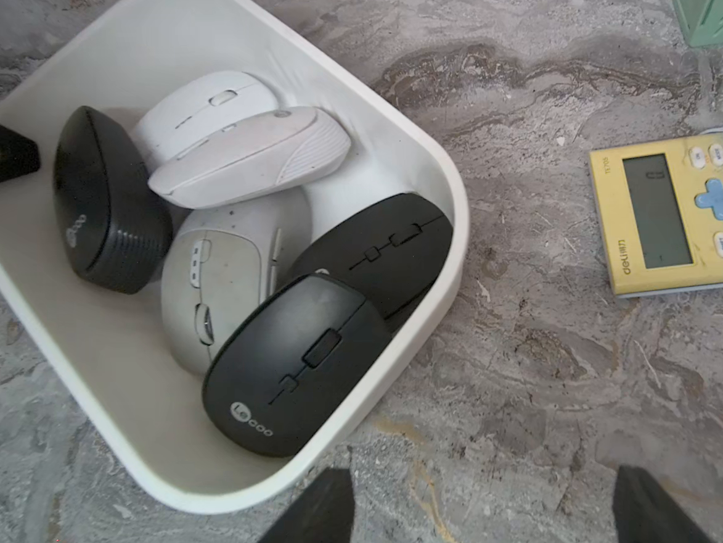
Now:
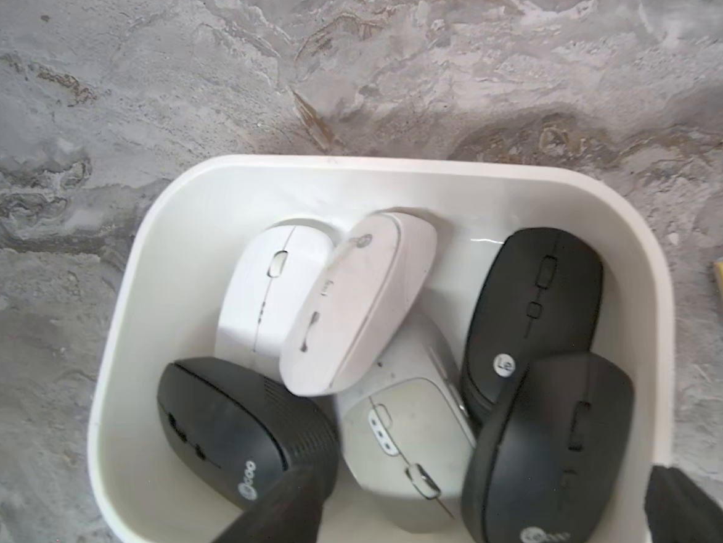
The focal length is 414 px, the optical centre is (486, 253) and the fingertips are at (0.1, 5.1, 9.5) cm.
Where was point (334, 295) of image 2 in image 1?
[227, 135]
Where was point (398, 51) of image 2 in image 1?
out of view
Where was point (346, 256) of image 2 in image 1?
[261, 116]
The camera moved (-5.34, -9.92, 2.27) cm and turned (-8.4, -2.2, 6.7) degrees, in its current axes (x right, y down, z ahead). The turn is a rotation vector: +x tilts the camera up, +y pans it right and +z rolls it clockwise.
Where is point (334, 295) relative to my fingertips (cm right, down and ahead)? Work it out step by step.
Same point in image 1: (227, 135)
Lens distortion: small
Without the rotation = (227, 135) rotated by (8.4, 2.2, -6.7) degrees = (221, 102)
Disparity in y = 102 − 295 = -193 px
Pixels from centre = 102 − 253 = -151 px
Depth = (focal length × move down − pixels from centre × move ahead) ÷ disparity = (414 × (-9.92) − (-151) × 2.27) ÷ (-193) = (-4106.88 − (-342.77)) ÷ (-193) = -3764.11 ÷ (-193) = 19.5 cm
Right of the camera = (x − centre x) × depth ÷ focal length = (334 − 486) × 19.5 ÷ 414 = -7.2 cm
Down from the camera = (y − centre y) × depth ÷ focal length = (295 − 253) × 19.5 ÷ 414 = 2.0 cm
Offset = (right, down, depth) − fingertips = (-7.2, 2.0, 19.5) − (0.1, 5.1, 9.5) = (-7.3, -3.1, 10.0) cm
Between the fingers? no
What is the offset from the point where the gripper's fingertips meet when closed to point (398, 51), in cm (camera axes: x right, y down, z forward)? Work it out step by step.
Same point in image 1: out of view, so can't triangulate
Depth ≈ 27.4 cm
Right of the camera ≈ -5.8 cm
Down from the camera ≈ -12.4 cm
Offset = (right, down, depth) − fingertips = (-5.8, -12.4, 27.4) − (0.1, 5.1, 9.5) = (-5.9, -17.5, 17.9) cm
Between the fingers? no
